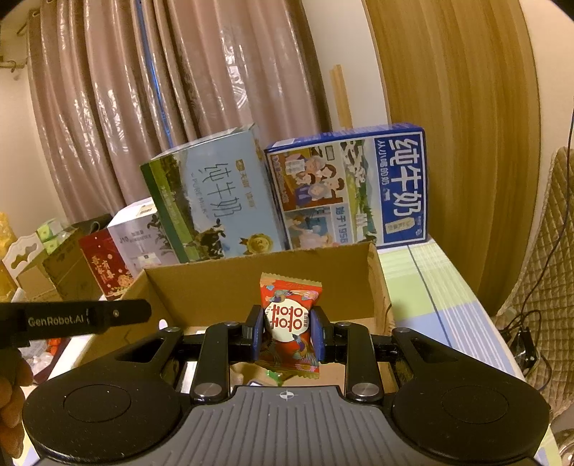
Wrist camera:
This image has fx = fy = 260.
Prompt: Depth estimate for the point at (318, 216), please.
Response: 48.8 cm.

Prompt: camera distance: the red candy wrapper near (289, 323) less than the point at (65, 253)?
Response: Yes.

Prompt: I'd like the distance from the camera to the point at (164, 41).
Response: 94.9 cm.

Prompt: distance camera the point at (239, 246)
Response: 48.2 cm.

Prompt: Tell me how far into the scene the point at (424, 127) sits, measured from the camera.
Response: 47.0 cm.

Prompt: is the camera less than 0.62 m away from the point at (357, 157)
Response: Yes.

